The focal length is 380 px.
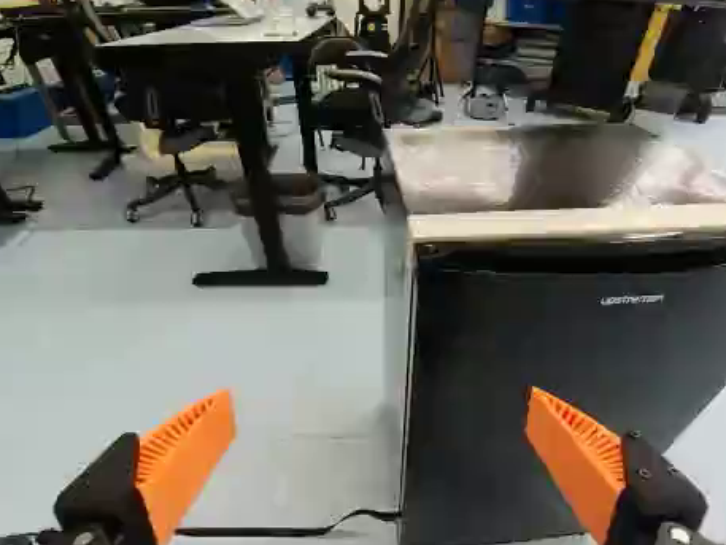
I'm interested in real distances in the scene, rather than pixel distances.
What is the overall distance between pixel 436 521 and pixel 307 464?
39.4cm

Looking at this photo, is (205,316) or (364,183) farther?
(364,183)

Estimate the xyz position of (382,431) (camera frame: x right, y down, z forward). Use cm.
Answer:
(5.5, 45.4, 104.2)

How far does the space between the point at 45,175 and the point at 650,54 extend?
16.948 feet

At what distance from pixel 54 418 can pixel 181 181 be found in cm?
139.2

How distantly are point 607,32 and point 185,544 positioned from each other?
4373mm

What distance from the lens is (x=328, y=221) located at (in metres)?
2.073

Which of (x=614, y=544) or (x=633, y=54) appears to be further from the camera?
(x=633, y=54)

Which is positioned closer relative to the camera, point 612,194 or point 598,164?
point 612,194

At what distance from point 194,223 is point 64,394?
1.088 meters

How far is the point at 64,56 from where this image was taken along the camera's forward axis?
2839mm

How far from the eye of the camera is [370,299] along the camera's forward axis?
59.92 inches

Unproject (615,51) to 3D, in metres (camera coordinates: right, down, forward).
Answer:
(2.183, -1.899, 3.326)

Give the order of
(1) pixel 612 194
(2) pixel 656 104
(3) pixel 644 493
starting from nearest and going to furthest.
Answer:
(3) pixel 644 493 < (1) pixel 612 194 < (2) pixel 656 104

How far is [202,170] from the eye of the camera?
240.4 centimetres

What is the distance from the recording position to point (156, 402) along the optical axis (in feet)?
3.793

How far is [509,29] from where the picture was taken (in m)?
4.144

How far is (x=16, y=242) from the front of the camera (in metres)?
2.039

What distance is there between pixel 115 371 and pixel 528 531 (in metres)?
1.311

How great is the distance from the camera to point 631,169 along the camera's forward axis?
1.694 ft

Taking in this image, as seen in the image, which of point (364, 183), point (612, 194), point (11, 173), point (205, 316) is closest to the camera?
point (612, 194)

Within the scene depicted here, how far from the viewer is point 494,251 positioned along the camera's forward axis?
14.78 inches

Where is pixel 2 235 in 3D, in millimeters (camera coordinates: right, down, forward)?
(-1897, -186, 2104)
